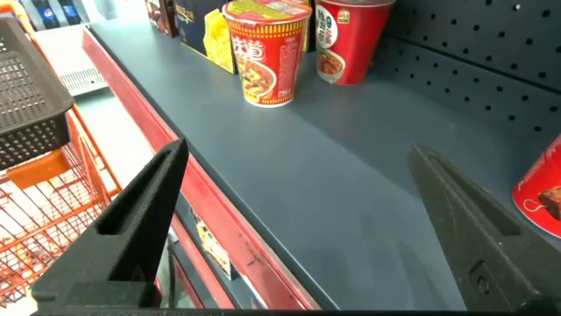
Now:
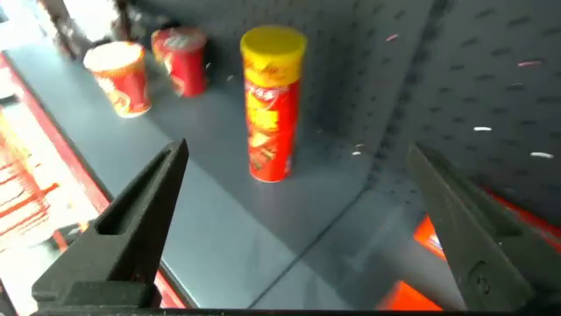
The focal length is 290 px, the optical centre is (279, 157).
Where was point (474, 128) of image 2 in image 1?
out of view
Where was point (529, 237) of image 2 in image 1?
on the gripper
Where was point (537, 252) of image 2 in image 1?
on the gripper
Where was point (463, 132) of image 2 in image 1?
out of view
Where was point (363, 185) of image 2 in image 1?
out of view
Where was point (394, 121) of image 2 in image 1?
out of view
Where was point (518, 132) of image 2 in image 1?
out of view
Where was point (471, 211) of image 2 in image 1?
on the gripper
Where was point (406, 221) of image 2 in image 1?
out of view
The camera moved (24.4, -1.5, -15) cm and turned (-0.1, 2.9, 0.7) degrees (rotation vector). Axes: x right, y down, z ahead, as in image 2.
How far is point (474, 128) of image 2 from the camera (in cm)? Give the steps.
In image 1: out of view, so can't triangulate
Estimated depth: about 31.8 cm
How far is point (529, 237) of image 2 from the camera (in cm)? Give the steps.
In image 1: it moves with the camera, so can't triangulate
Estimated depth: about 7.7 cm
